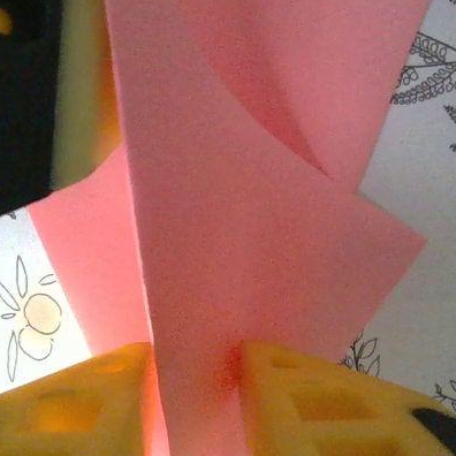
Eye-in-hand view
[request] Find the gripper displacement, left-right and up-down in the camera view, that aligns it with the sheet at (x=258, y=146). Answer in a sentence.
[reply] Adjust 12 mm to the right and 42 mm up.
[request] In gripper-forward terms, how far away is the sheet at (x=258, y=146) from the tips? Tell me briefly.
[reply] Still 14 mm.
